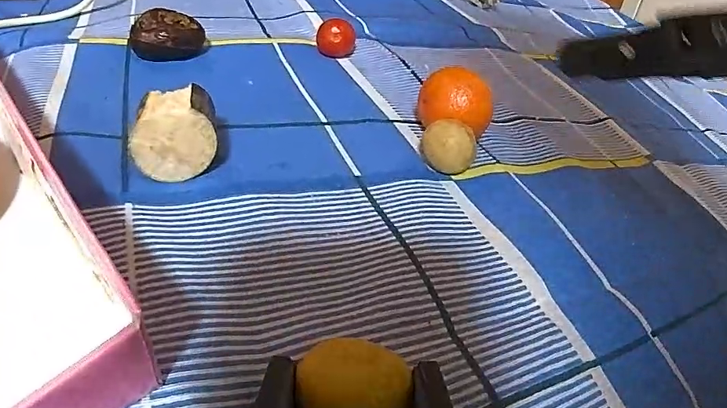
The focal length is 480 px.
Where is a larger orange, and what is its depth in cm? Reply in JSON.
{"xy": [455, 100], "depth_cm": 21.6}
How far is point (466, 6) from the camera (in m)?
0.451
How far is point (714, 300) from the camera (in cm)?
17.9
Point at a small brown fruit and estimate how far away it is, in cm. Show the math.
Position in the image: (450, 147)
Opposite edges: (419, 147), (476, 147)
Span in pixels = 476 - 419 = 57 px
Real span: about 2.6 cm
Depth = focal length * real span / span in pixels = 480 * 2.6 / 57 = 21.9 cm
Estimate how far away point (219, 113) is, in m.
0.218
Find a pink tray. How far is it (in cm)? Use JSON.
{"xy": [57, 406], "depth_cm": 8.4}
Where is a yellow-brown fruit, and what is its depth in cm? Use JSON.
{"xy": [353, 387], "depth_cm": 10.5}
